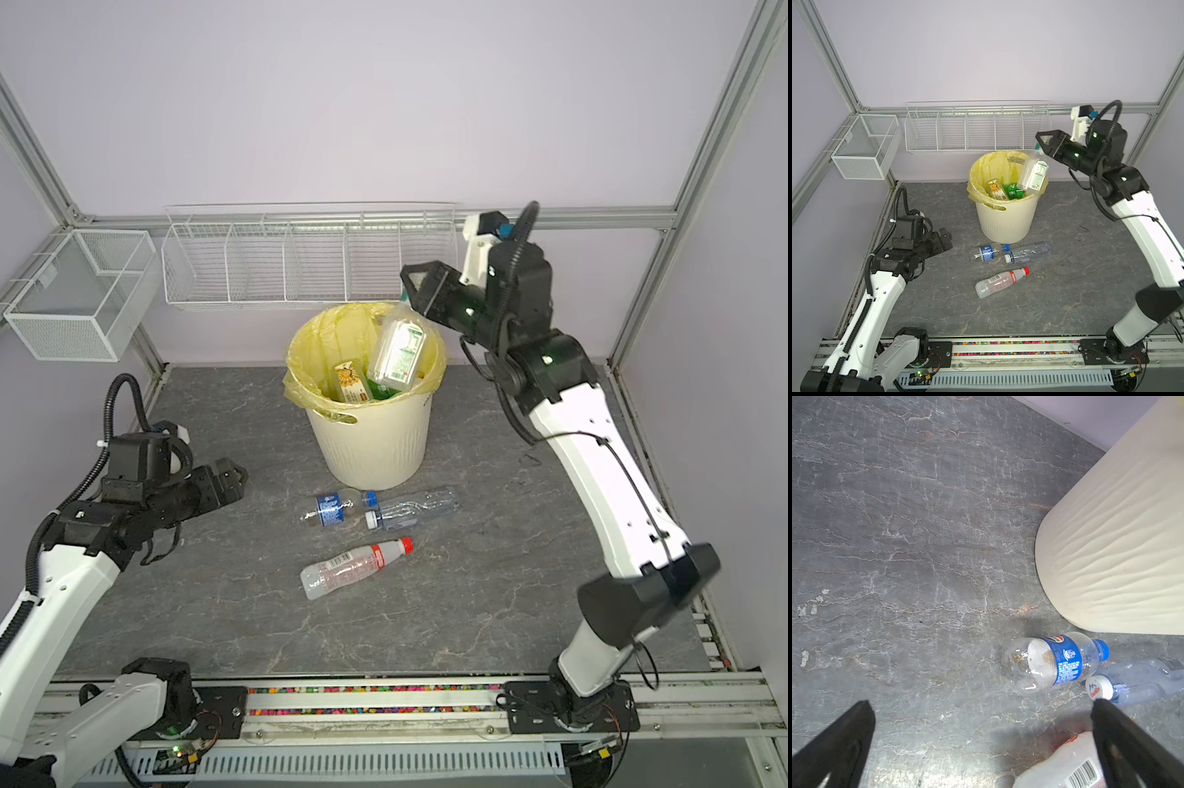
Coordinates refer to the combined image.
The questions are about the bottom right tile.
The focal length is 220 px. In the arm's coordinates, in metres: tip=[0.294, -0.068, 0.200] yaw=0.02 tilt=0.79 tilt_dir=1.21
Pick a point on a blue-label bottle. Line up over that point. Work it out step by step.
Blue-label bottle: at (1055, 662)
Going straight down, the gripper lands at: (921, 675)
Gap right in the image ≈ 0.148 m
Gap up in the image ≈ 0.012 m
Image right, in the arm's axes = (cos(yaw), sin(yaw)) = (cos(0.02), sin(0.02)) = (1.000, 0.020)
Image up, in the arm's axes = (-sin(yaw), cos(yaw)) = (-0.020, 1.000)
Move = gap right × image right + gap up × image up = 0.148 × (1.000, 0.020) + 0.012 × (-0.020, 1.000) = (0.148, 0.015) m
Goal = tip + move = (0.294, -0.068) + (0.148, 0.015) = (0.442, -0.053) m
Distance to move = √(0.148² + 0.015²) = 0.149 m
Lined up already (within 0.02 m)? 0.149 ≥ 0.02, so no
